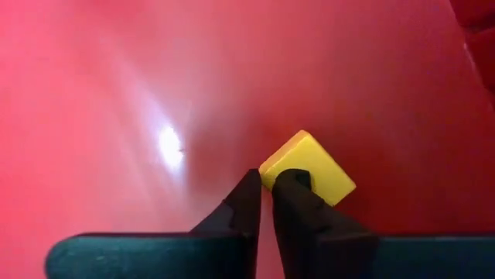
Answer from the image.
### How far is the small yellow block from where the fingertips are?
Estimated at 1.9 cm.

